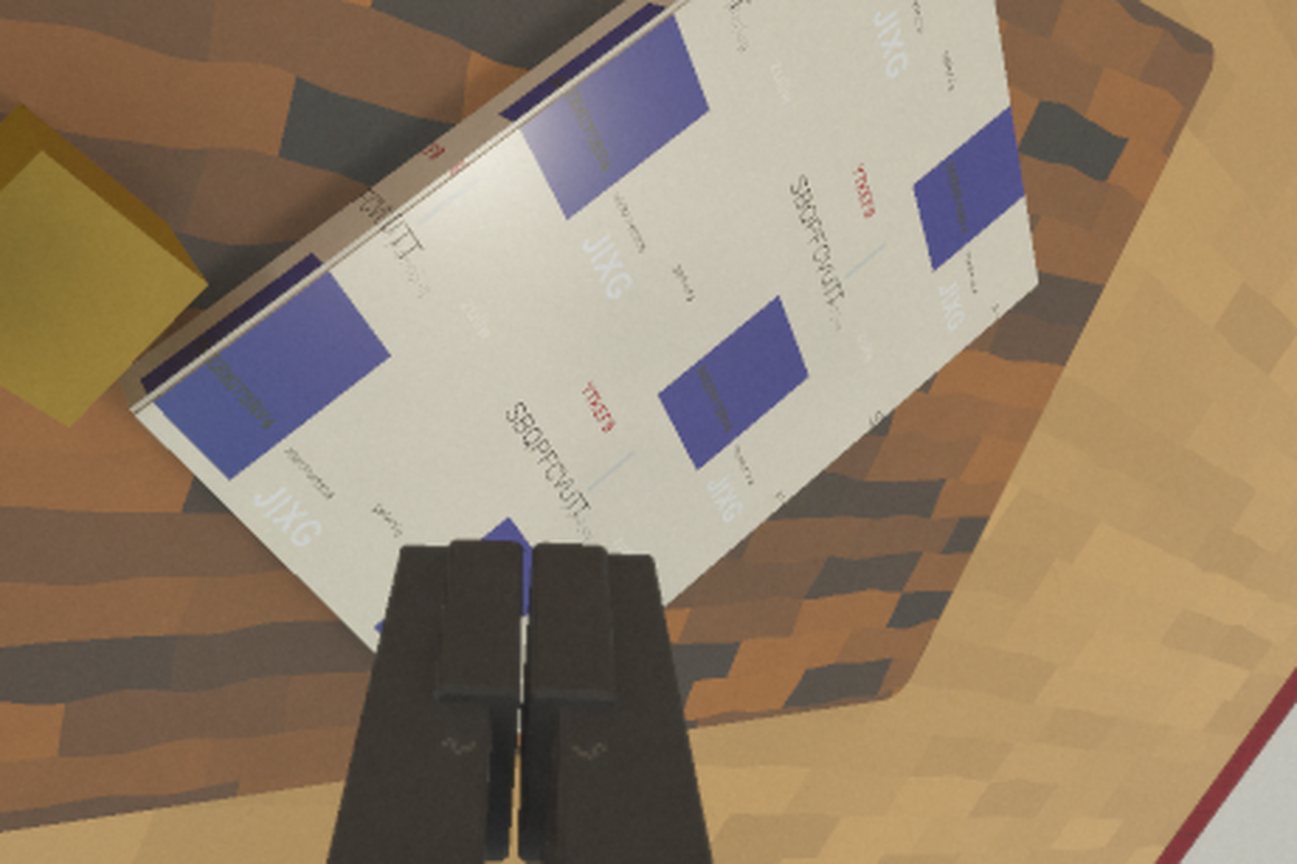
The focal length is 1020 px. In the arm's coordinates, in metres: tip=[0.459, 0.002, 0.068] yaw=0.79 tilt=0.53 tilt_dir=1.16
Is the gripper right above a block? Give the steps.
Block: at (37, 268)
Where the gripper would land: (243, 268)
Offset right in the picture ≈ -0.034 m
Offset up in the picture ≈ 0.014 m
Picture right, in the arm's axes = (cos(yaw), sin(yaw)) = (cos(0.79), sin(0.79)) = (0.704, 0.710)
Picture up, in the arm's axes = (-sin(yaw), cos(yaw)) = (-0.710, 0.704)
Move = offset right × picture right + offset up × picture up = -0.034 × (0.704, 0.710) + 0.014 × (-0.710, 0.704) = (-0.034, -0.014) m
Target = tip + move = (0.459, 0.002) + (-0.034, -0.014) = (0.425, -0.012) m
Distance to move = √((-0.034)² + (-0.014)²) = 0.037 m
Lined up (within 0.02 m)? 0.037 ≥ 0.02, so no
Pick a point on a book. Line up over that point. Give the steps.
Book: at (642, 257)
Where the gripper would land: (243, 268)
Offset right in the picture ≈ 0.076 m
Offset up in the picture ≈ -0.004 m
Picture right, in the arm's axes = (cos(yaw), sin(yaw)) = (cos(0.79), sin(0.79)) = (0.704, 0.710)
Picture up, in the arm's axes = (-sin(yaw), cos(yaw)) = (-0.710, 0.704)
Move = offset right × picture right + offset up × picture up = 0.076 × (0.704, 0.710) + (-0.004) × (-0.710, 0.704) = (0.056, 0.051) m
Target = tip + move = (0.459, 0.002) + (0.056, 0.051) = (0.515, 0.053) m
Distance to move = √(0.056² + 0.051²) = 0.076 m
Lined up already (within 0.02 m)? 0.076 ≥ 0.02, so no
